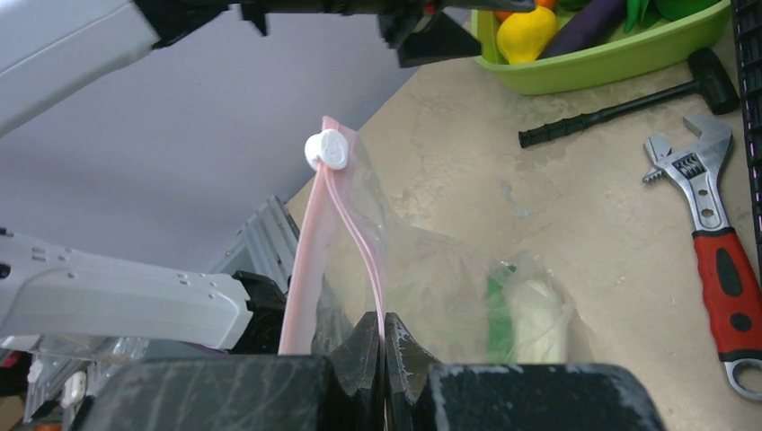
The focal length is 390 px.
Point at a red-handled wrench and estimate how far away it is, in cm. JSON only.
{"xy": [691, 165], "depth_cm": 36.3}
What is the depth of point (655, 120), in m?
0.410
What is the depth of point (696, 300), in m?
0.330
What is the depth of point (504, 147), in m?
0.497
